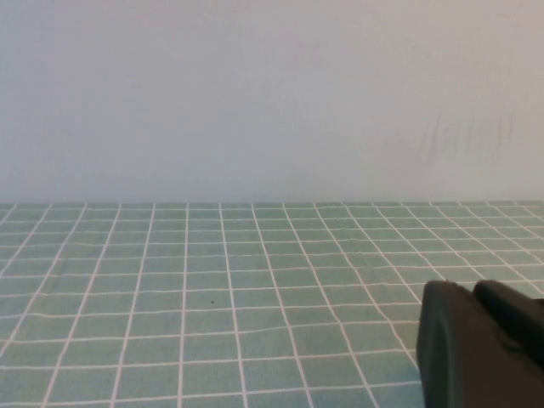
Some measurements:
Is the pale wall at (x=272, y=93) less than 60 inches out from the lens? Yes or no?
yes
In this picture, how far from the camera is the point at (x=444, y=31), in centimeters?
71.7 centimeters
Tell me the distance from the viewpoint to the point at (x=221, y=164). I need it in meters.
0.765 meters
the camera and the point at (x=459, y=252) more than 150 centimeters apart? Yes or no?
no
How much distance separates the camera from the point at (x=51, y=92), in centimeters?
69.5 centimeters
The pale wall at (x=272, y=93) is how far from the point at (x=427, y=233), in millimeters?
289 millimeters
